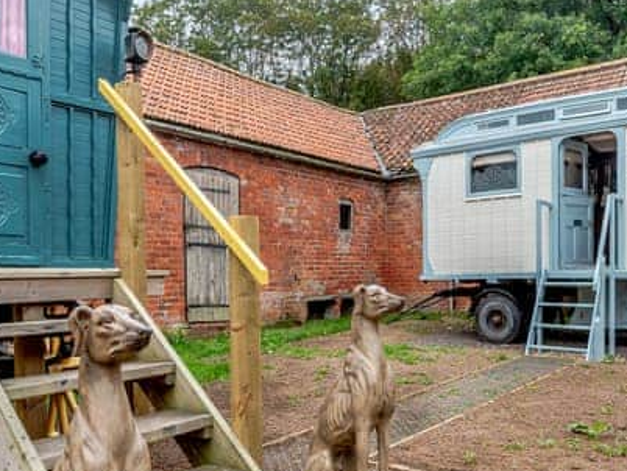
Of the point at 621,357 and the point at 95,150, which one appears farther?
the point at 621,357

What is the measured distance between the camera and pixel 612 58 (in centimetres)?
1578

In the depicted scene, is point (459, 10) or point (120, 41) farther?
point (459, 10)

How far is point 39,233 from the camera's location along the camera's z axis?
4.12 meters

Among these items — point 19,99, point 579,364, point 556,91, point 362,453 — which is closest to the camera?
point 362,453

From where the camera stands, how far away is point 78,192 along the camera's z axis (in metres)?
4.31

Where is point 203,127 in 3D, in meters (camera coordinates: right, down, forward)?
(-1.71, -1.68, 9.93)

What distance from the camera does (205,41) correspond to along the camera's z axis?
24715 millimetres

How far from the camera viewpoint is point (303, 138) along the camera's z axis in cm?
1265

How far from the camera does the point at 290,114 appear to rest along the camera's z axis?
13.3 m

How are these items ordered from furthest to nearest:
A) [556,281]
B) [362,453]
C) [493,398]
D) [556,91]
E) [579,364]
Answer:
[556,91], [556,281], [579,364], [493,398], [362,453]

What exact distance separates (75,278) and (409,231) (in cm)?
1107

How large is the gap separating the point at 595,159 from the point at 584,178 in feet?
2.25

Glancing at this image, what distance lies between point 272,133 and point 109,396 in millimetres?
10285

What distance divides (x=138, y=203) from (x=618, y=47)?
48.9 ft

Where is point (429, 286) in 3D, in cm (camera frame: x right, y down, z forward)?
(253, 111, 1360)

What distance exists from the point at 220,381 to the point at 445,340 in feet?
14.1

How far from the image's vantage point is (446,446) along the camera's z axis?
414 cm

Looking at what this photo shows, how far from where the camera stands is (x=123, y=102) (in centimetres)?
404

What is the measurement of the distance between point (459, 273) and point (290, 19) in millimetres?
17109

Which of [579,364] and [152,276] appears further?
[152,276]

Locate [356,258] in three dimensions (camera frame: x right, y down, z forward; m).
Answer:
(0.91, 0.49, 13.22)

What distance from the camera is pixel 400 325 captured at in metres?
11.3
